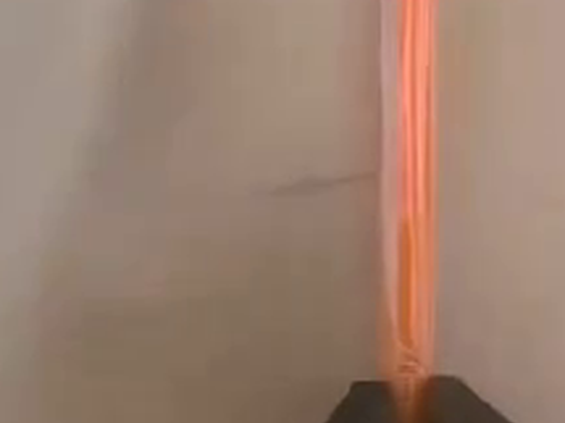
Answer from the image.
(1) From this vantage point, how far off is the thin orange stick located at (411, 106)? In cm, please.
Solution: 11.5cm
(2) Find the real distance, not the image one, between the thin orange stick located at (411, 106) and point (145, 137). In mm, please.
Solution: 35mm
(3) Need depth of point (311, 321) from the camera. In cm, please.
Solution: 11.0cm
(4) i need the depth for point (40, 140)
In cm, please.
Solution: 11.0cm
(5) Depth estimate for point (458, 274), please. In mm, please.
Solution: 112mm
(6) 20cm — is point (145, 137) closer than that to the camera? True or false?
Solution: true
